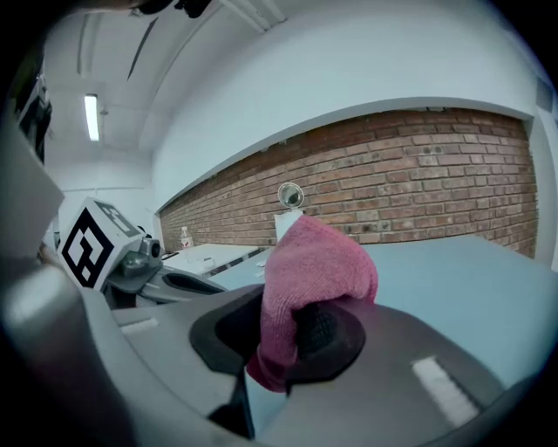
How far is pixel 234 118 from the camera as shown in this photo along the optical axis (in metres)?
0.820

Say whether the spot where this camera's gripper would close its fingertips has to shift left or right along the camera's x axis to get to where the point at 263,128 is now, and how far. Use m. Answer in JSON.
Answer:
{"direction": "left", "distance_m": 0.099}

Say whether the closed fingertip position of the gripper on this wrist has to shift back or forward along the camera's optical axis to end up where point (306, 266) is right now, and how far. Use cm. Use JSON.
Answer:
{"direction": "back", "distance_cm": 2.2}

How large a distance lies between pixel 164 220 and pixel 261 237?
2913mm

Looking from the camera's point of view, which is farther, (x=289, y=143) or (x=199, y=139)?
(x=199, y=139)

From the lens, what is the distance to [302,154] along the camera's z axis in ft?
2.395

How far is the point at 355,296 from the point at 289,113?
2.718 ft

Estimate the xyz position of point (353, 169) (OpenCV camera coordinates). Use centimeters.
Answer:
(37.0, -25.9, 60.2)

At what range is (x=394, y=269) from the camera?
32.4cm

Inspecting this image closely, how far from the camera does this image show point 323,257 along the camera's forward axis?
0.277 ft

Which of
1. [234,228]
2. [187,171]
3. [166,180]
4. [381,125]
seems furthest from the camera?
[166,180]

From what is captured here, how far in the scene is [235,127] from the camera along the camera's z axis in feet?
2.671

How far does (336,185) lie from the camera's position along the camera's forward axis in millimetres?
656

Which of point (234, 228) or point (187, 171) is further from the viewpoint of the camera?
point (187, 171)

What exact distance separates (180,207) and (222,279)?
6.377 feet

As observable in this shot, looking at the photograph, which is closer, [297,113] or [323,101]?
[323,101]

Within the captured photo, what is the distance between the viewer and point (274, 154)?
0.828 metres

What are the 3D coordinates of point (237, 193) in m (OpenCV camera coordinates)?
(-0.360, -0.221, 1.036)

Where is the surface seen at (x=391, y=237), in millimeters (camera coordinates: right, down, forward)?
(546, 87, 534)

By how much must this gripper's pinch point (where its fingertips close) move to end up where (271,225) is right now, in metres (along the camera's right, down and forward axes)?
(-0.060, -0.016, 0.782)

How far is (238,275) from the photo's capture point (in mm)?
481

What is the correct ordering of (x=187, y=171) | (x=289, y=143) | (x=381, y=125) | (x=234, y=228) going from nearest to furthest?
1. (x=381, y=125)
2. (x=289, y=143)
3. (x=234, y=228)
4. (x=187, y=171)

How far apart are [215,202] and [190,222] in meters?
0.712

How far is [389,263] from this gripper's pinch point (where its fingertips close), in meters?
0.475

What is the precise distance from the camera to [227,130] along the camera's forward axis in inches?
33.74

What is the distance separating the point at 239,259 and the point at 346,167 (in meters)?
0.827

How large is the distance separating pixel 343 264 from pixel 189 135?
1.899m
